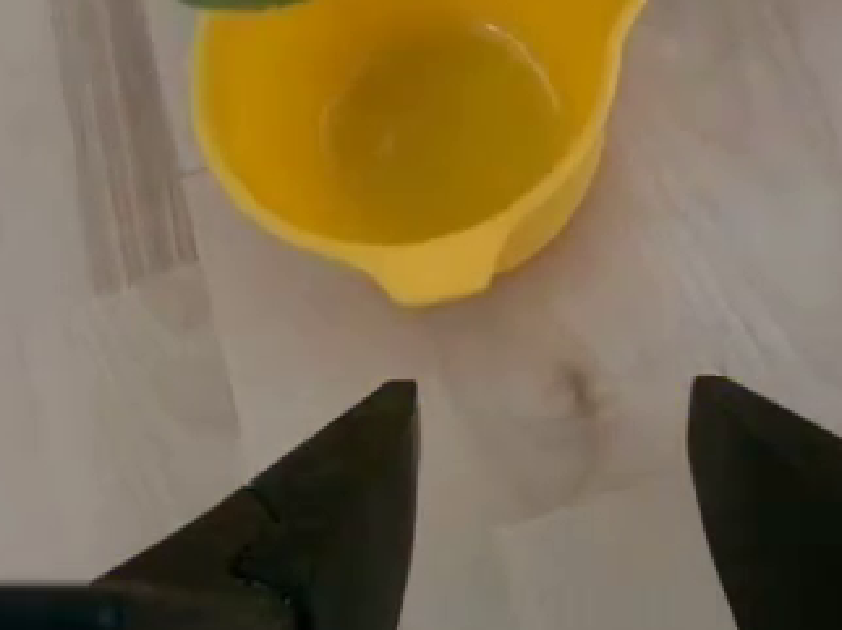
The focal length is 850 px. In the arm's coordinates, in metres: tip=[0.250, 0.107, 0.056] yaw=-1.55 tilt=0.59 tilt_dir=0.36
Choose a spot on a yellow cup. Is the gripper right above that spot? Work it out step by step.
Yellow cup: pixel (404, 95)
Going straight down, the gripper lands at: (591, 421)
Gap right in the image ≈ -0.041 m
Gap up in the image ≈ 0.072 m
Image right, in the arm's axes = (cos(yaw), sin(yaw)) = (cos(-1.55), sin(-1.55)) = (0.021, -1.000)
Image up, in the arm's axes = (-sin(yaw), cos(yaw)) = (1.000, 0.021)
Move = gap right · image right + gap up · image up = -0.041 · (0.021, -1.000) + 0.072 · (1.000, 0.021) = (0.071, 0.043) m
Target = tip + move = (0.250, 0.107) + (0.071, 0.043) = (0.321, 0.150) m
Length of the move = √(0.071² + 0.043²) = 0.083 m
Lined up (within 0.02 m)? 0.083 ≥ 0.02, so no
